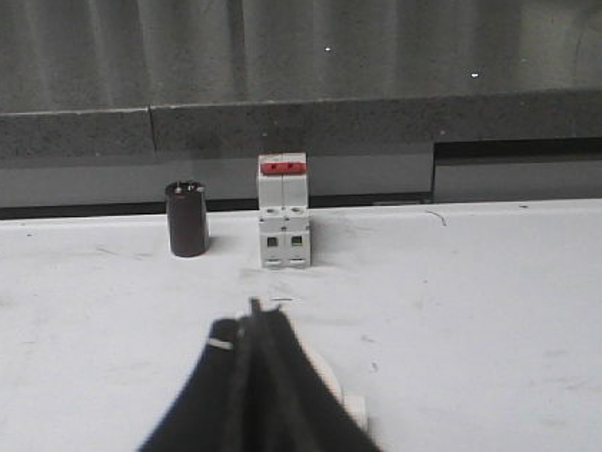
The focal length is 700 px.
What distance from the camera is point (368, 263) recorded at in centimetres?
51.5

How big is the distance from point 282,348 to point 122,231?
0.489m

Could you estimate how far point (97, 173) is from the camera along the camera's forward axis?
581 mm

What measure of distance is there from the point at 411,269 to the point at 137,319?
7.58 inches

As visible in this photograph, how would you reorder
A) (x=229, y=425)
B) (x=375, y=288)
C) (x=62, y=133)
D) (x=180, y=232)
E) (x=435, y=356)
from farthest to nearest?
(x=62, y=133) → (x=180, y=232) → (x=375, y=288) → (x=435, y=356) → (x=229, y=425)

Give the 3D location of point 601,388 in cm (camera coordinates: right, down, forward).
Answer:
(15.8, 8.5, 39.8)

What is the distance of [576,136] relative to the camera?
0.565m

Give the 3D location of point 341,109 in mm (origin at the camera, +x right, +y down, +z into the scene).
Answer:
(31, -91, 552)

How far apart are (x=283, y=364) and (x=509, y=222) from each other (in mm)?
499

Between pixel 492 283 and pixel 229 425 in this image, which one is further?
pixel 492 283

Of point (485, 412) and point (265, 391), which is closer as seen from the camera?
point (265, 391)

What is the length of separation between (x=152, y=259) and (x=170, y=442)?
1.511 ft

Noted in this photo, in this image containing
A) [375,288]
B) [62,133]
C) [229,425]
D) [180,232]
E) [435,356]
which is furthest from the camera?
[62,133]

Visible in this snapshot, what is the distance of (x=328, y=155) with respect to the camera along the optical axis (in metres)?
0.580

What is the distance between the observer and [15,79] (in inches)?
25.38

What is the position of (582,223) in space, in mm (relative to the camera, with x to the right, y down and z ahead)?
(213, -3, 561)

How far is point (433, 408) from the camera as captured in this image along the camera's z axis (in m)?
0.385

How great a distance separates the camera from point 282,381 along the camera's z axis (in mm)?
91

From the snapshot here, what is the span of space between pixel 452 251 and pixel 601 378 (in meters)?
0.148

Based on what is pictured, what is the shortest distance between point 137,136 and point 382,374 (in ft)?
0.913

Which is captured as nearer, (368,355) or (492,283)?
(368,355)

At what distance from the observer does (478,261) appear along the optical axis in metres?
0.516

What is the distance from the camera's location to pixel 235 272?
50.9cm
